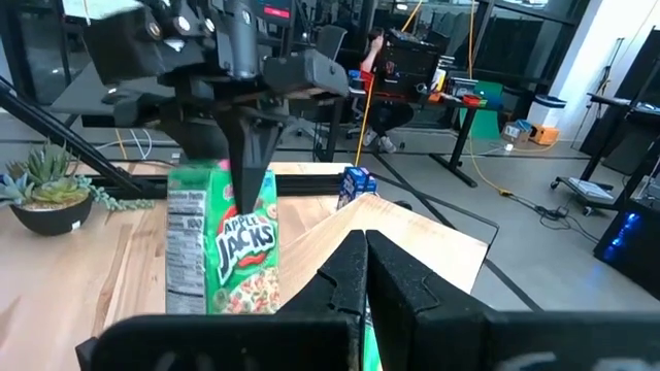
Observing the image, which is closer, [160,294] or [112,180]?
[160,294]

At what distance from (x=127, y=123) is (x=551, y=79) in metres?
5.815

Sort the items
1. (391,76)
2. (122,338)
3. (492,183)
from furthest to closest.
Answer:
1. (492,183)
2. (391,76)
3. (122,338)

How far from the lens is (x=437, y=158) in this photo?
392.3cm

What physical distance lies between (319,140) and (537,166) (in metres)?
2.992

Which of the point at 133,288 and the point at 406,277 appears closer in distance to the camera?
the point at 406,277

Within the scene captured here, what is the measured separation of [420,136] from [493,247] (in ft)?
7.613

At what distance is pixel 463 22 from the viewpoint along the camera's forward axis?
396.8 cm

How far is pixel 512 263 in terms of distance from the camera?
7.599 feet

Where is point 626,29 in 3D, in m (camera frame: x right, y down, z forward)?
(3.800, -2.059, 4.356)

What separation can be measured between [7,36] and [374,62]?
301.8 centimetres

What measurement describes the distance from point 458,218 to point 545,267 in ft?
2.308

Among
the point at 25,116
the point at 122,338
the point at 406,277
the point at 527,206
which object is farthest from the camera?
the point at 527,206

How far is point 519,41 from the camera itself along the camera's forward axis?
4542mm

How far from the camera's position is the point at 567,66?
4629 millimetres

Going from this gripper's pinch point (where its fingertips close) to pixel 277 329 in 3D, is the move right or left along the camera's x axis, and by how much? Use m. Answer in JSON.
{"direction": "left", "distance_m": 0.017}

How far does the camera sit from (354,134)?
3644 millimetres

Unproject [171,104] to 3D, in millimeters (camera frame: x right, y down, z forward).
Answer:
(-119, -58, 239)

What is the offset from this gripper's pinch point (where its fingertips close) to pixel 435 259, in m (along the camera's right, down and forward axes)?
(0.111, 0.072, 0.301)

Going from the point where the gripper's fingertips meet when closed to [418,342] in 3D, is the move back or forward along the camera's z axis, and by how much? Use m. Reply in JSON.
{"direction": "back", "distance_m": 0.052}

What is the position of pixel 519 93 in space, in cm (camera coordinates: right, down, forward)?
(267.3, -136.1, 487.6)

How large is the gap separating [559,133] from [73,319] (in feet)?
19.366

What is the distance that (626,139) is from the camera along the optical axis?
13.423 feet

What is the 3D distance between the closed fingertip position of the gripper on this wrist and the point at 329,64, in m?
0.138

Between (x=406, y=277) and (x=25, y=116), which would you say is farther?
(x=25, y=116)

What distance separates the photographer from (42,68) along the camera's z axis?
297.7 centimetres

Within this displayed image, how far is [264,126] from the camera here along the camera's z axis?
0.242 m
